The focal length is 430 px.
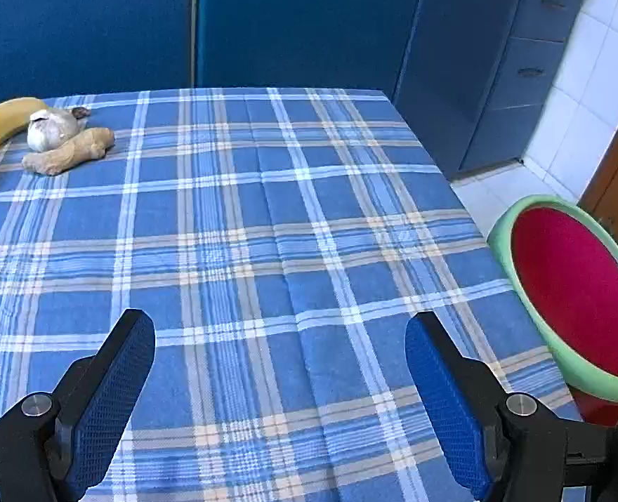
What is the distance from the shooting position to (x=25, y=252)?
0.282m

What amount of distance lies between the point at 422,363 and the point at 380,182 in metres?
0.303

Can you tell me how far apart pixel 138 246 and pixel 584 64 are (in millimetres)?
1473

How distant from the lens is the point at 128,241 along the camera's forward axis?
1.011ft

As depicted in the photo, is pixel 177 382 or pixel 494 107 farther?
pixel 494 107

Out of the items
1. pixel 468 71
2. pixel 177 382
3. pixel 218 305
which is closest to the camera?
pixel 177 382

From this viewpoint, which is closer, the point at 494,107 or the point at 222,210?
the point at 222,210

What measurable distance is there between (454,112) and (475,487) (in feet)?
3.793

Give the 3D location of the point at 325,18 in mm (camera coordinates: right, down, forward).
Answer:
(34, -416, 701)

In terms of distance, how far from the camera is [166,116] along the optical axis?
42.6cm

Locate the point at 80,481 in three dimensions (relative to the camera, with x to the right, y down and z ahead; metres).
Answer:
(-0.041, 0.044, 0.064)

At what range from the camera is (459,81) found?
1.009 m

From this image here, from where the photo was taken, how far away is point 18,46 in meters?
0.470

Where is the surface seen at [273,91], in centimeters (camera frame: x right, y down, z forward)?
(-4.2, -19.2, 49.8)

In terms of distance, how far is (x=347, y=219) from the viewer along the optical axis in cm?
35.8

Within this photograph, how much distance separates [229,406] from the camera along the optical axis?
0.776 ft

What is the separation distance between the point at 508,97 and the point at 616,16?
491 millimetres

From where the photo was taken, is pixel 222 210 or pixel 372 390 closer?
pixel 372 390

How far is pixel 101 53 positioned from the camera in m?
0.552

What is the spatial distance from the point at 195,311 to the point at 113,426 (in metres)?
0.197

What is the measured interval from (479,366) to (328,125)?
15.69 inches

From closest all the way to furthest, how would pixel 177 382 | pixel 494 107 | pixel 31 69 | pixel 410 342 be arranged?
1. pixel 410 342
2. pixel 177 382
3. pixel 31 69
4. pixel 494 107

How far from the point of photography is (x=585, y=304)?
0.474 metres
